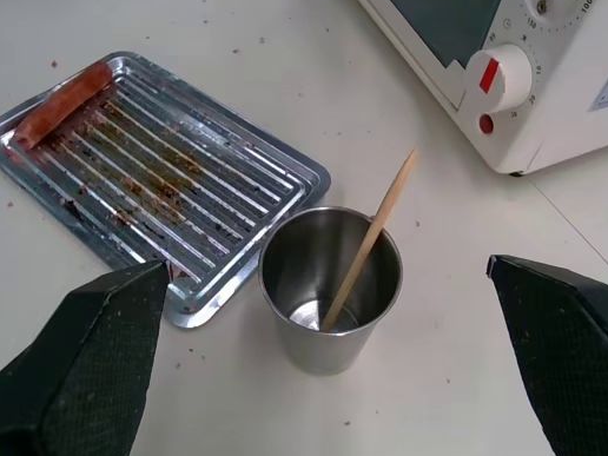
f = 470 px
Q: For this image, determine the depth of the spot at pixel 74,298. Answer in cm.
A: About 7.4 centimeters.
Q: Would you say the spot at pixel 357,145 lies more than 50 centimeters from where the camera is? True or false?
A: False.
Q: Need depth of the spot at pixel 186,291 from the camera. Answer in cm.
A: About 27.2 centimeters.
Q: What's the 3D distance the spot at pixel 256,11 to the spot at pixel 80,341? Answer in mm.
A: About 448 millimeters.
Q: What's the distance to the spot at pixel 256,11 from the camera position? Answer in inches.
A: About 17.8 inches.
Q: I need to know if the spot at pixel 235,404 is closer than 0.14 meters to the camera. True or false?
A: False.
